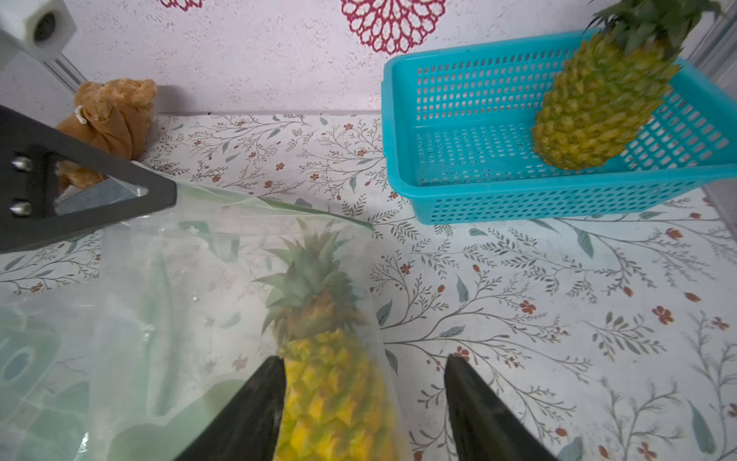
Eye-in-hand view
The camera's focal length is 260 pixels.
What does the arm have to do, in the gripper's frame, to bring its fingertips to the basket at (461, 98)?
right by 15.6 cm, up by 7.3 cm and forward by 40.9 cm

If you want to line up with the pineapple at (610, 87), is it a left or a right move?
right

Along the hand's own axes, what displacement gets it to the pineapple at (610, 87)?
right by 26.1 cm, up by 8.9 cm and forward by 24.9 cm

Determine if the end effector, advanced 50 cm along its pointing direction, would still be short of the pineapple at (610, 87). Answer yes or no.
no

